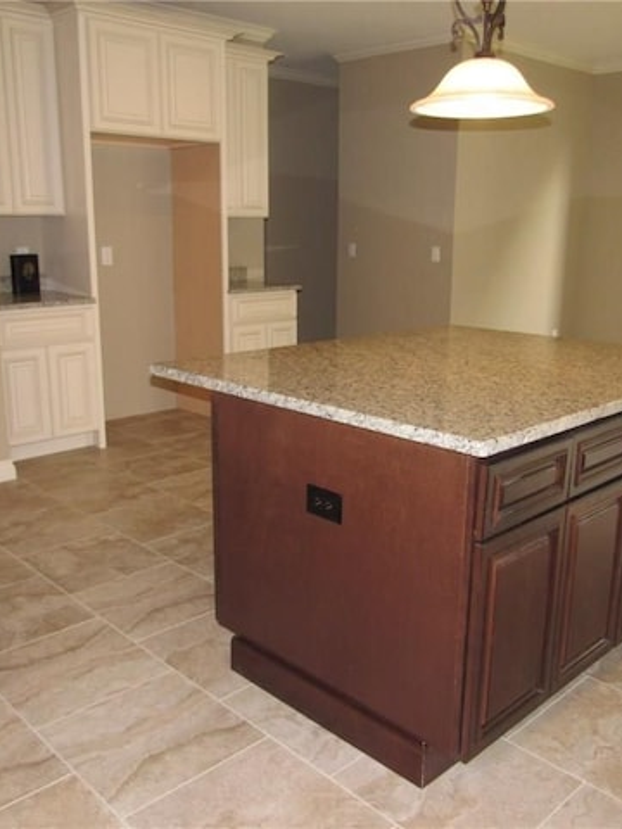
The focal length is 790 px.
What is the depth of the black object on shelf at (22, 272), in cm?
484.8
